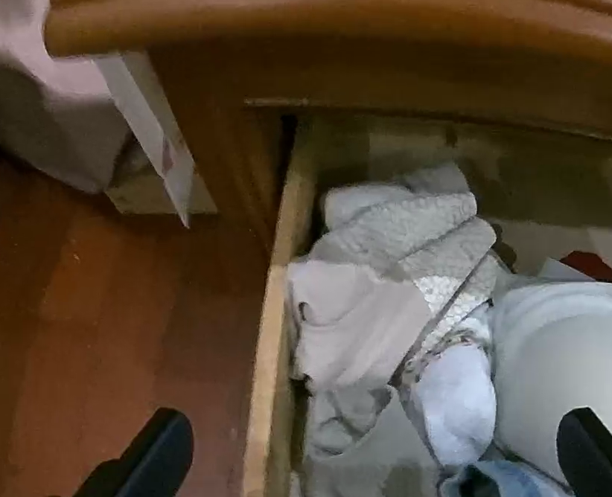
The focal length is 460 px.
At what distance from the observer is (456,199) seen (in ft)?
0.714

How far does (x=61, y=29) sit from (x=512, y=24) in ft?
0.441

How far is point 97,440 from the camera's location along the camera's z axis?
19.94 inches

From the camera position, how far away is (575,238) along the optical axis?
0.273 meters

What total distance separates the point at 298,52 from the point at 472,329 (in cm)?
15.4

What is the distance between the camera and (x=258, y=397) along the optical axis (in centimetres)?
19.0

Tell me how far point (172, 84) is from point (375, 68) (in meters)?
0.086

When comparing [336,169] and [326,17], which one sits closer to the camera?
[326,17]

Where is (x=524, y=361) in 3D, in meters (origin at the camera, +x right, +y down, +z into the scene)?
(0.101, 0.053, 0.190)

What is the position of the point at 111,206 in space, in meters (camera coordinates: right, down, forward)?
(-0.311, -0.069, 0.679)

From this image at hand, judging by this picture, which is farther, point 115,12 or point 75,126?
point 75,126

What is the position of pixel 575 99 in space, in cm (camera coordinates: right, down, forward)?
(10.6, -6.3, 15.4)

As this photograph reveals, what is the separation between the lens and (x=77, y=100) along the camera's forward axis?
1.496 ft

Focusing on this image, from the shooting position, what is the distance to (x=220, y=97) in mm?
189

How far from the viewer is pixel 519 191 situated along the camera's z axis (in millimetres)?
295

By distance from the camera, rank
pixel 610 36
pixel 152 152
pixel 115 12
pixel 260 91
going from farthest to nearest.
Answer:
pixel 152 152 > pixel 260 91 > pixel 115 12 > pixel 610 36

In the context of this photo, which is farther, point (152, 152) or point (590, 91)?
point (152, 152)

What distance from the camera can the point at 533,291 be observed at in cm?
20.3

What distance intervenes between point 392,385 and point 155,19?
0.187m

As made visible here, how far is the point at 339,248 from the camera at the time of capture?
208mm

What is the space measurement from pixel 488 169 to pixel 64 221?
2.130 feet

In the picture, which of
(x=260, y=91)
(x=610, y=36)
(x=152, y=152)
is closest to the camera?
(x=610, y=36)

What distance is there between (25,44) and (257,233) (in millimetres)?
416
